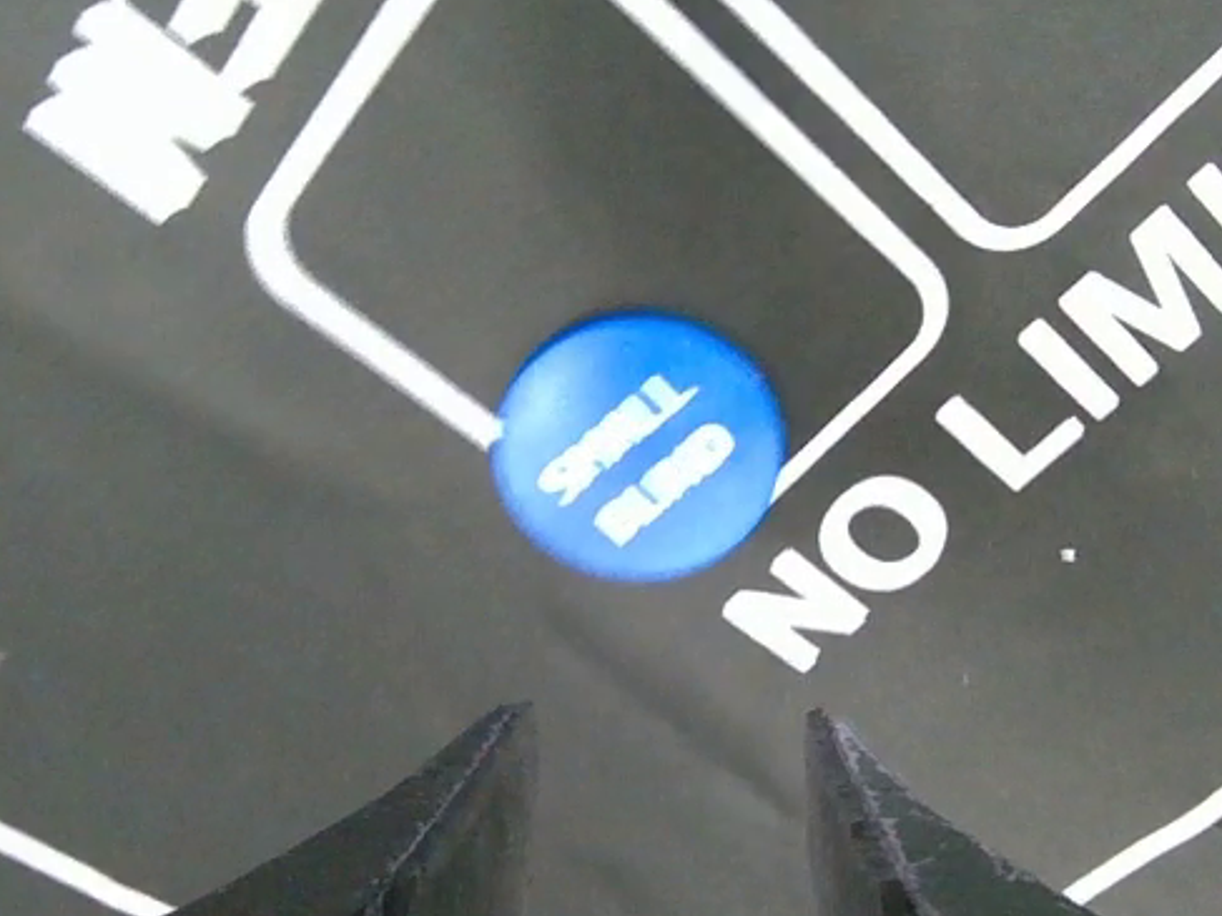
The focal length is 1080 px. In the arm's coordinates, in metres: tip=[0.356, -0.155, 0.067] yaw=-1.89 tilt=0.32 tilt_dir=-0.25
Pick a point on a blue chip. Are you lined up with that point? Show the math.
Blue chip: pixel (641, 447)
Going straight down, the gripper lands at: (687, 543)
Offset right in the picture: about -0.007 m
Offset up in the picture: about 0.019 m
Picture right, in the arm's axes = (cos(yaw), sin(yaw)) = (cos(-1.89), sin(-1.89)) = (-0.314, -0.949)
Picture up, in the arm's axes = (-sin(yaw), cos(yaw)) = (0.949, -0.314)
Move = offset right * picture right + offset up * picture up = -0.007 * (-0.314, -0.949) + 0.019 * (0.949, -0.314) = (0.020, 0.001) m
Goal = tip + move = (0.356, -0.155) + (0.020, 0.001) = (0.376, -0.154) m
Length of the move = sqrt(0.020^2 + 0.001^2) = 0.02002 m
Lined up (within 0.02 m)? 0.02002 >= 0.02, so no
